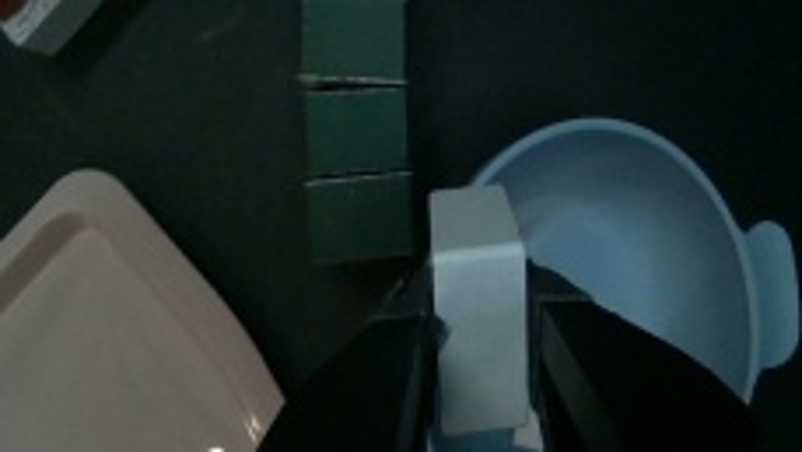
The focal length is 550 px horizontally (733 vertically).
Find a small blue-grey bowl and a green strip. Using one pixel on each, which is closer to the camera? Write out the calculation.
Small blue-grey bowl: pixel (649, 254), depth: about 25.6 cm
Green strip: pixel (355, 96), depth: about 21.5 cm
Depths: 21.5 < 25.6
Closer: green strip
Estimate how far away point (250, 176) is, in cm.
24.7
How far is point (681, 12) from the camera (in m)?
0.27
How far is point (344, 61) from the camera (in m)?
0.21
